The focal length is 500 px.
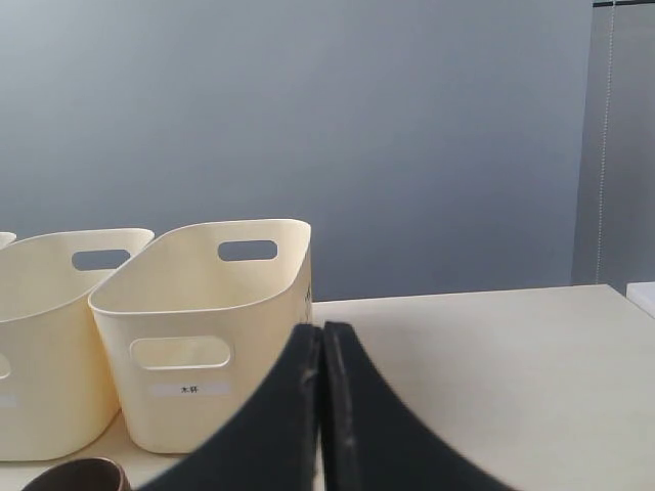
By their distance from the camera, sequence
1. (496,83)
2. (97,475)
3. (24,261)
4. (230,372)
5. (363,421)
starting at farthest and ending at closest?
(496,83) → (24,261) → (230,372) → (97,475) → (363,421)

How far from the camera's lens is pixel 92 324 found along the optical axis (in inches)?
17.38

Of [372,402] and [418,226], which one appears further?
[418,226]

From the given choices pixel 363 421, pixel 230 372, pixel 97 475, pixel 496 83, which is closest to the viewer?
pixel 363 421

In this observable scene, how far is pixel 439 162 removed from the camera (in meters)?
0.977

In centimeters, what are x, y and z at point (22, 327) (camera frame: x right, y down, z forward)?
(-23.7, 8.1, 39.7)

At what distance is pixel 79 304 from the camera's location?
1.399 ft

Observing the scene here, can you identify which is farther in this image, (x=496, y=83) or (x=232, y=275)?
(x=496, y=83)

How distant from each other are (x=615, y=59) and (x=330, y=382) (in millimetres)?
1008

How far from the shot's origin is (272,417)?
77 millimetres

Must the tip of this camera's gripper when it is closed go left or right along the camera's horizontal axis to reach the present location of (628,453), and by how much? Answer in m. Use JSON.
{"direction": "right", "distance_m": 0.241}

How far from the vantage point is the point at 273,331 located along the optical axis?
0.411 m

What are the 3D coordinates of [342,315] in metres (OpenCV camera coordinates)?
(0.022, 0.123, 0.678)

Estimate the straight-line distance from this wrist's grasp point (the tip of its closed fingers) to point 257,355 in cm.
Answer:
29.8

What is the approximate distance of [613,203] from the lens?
3.161 ft

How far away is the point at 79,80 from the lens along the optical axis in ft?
3.100

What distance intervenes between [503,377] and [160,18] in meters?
0.814

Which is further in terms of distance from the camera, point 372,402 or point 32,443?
point 32,443

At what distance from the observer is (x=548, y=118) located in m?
0.950

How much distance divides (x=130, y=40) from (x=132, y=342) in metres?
0.707

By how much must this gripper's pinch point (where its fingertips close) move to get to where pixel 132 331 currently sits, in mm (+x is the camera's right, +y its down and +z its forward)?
(-150, 52, 274)

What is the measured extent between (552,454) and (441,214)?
0.632 meters

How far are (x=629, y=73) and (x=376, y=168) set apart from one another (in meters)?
0.476

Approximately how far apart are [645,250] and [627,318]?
1.461ft

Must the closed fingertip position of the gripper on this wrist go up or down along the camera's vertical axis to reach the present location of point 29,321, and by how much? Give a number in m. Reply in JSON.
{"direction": "down", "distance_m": 0.044}

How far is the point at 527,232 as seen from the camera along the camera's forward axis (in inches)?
39.81

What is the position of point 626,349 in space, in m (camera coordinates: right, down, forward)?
(0.323, 0.134, 0.548)
